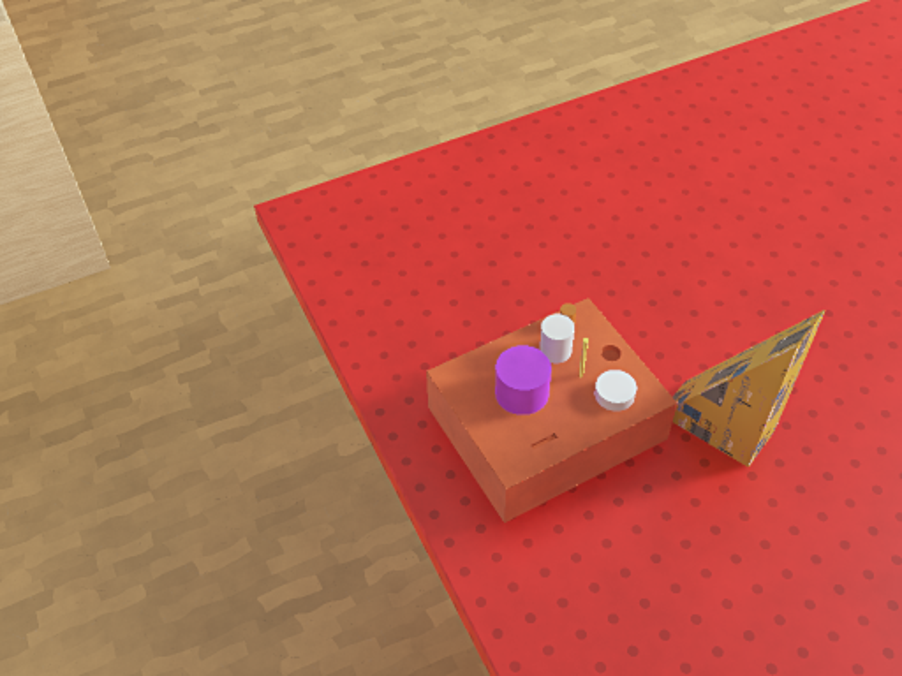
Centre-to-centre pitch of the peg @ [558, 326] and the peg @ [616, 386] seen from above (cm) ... 7.1
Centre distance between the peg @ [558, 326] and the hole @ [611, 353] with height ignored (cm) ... 5.1
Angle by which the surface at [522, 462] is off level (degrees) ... 0
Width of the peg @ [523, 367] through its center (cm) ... 4.8
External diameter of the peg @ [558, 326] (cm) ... 2.9
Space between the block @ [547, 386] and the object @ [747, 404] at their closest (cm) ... 1.0
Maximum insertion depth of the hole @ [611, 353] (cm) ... 0.8
